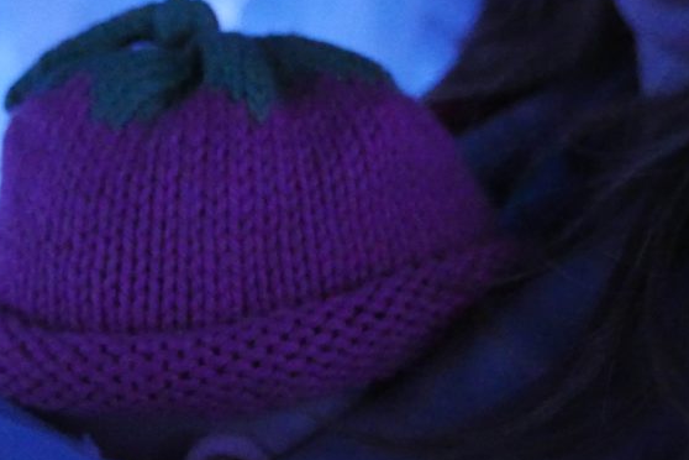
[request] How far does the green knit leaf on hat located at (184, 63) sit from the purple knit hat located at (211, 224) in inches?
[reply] 2.3
